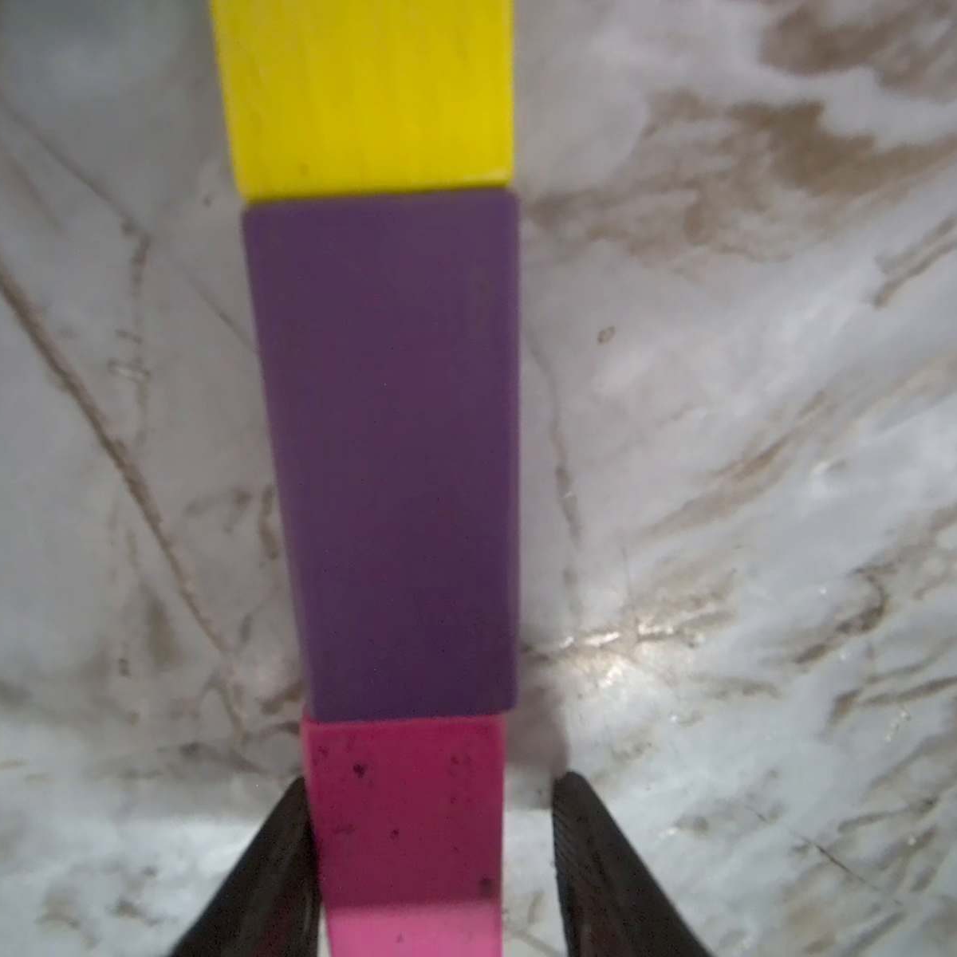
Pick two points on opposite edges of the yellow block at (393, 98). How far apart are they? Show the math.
Physical size ≈ 2.8 cm
Edges: (224, 100), (512, 98)
Apparent size = √((512 - 224)² + (100 - 98)²) = 288 px
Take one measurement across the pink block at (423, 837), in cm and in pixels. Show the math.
Physical size ≈ 2.7 cm
Edges: (315, 839), (501, 836)
Apparent size = √((501 - 315)² + (839 - 836)²) = 186 px
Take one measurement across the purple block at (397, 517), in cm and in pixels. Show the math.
Physical size ≈ 5.9 cm
Edges: (379, 196), (409, 717)
Apparent size = √((409 - 379)² + (717 - 196)²) = 522 px
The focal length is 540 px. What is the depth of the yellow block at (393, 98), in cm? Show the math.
Depth = focal length × physical size / apparent size = 540 × 2.8 / 288 = 5.2 cm
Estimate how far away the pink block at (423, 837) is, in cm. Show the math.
Depth = focal length × physical size / apparent size = 540 × 2.7 / 186 = 7.8 cm
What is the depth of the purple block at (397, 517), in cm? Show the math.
Depth = focal length × physical size / apparent size = 540 × 5.9 / 522 = 6.1 cm
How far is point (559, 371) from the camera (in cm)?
7.5
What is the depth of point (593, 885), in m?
0.07
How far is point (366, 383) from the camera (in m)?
0.06
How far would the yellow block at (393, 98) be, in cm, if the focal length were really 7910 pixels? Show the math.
Depth = focal length × physical size / apparent size = 7910 × 2.8 / 288 = 76.9 cm
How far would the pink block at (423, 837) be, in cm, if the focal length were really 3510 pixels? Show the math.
Depth = focal length × physical size / apparent size = 3510 × 2.7 / 186 = 51.0 cm
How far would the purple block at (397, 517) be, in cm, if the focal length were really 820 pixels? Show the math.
Depth = focal length × physical size / apparent size = 820 × 5.9 / 522 = 9.3 cm
